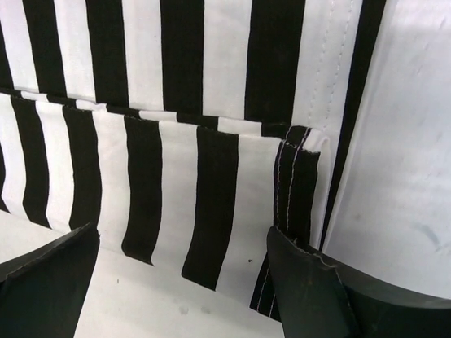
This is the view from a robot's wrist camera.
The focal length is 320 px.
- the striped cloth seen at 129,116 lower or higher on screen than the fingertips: higher
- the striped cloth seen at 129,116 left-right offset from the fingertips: 2.7 centimetres left
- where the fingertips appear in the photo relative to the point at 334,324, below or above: above
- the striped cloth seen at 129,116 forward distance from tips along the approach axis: 5.0 centimetres
